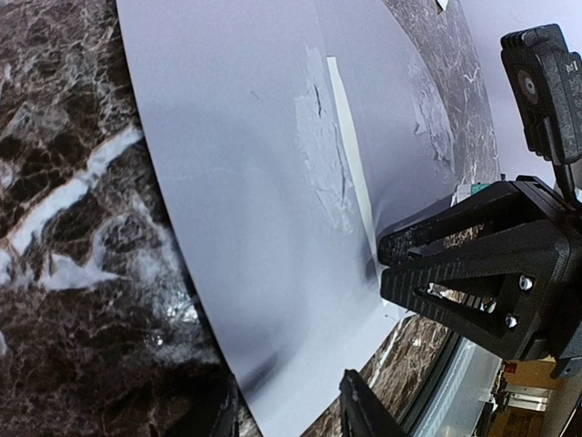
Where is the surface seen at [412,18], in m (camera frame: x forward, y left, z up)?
(0.214, -0.111, 0.172)

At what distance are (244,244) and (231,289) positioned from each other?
0.049ft

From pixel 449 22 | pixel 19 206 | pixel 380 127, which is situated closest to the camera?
pixel 19 206

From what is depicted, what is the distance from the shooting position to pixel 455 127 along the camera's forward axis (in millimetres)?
272

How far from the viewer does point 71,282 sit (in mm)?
63

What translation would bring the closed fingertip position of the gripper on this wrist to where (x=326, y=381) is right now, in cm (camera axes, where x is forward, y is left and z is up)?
(3.6, -1.7, -1.9)

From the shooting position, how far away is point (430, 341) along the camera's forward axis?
0.223 m

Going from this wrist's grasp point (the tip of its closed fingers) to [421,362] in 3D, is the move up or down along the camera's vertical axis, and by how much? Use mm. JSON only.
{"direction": "down", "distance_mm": 58}

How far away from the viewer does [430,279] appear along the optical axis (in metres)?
0.119

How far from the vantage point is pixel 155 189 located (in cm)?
7.9

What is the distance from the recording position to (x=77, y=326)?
6.3 centimetres

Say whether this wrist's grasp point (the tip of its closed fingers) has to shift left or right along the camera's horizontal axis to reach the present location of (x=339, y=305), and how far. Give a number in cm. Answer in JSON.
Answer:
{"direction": "right", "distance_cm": 2.3}

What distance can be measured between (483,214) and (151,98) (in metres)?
0.150

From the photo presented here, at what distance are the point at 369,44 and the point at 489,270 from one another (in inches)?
5.38

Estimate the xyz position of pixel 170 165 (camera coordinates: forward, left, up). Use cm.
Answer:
(8.1, 3.1, 1.5)

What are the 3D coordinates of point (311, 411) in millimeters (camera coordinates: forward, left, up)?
(122, -13, -86)

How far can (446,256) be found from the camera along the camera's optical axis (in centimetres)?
11.6

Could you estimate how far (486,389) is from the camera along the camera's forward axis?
0.536 metres

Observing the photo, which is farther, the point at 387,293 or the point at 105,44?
the point at 387,293

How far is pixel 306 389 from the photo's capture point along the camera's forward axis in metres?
0.119

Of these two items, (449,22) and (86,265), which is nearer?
(86,265)

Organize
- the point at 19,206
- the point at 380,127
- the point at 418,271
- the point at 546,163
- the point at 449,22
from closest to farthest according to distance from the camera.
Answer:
the point at 19,206 < the point at 418,271 < the point at 380,127 < the point at 449,22 < the point at 546,163

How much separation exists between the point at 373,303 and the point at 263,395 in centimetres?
7.7

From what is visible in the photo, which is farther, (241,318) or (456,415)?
(456,415)

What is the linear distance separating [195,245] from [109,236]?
2.5cm

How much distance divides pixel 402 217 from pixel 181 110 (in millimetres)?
139

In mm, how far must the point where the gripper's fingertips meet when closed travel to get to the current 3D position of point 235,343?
23
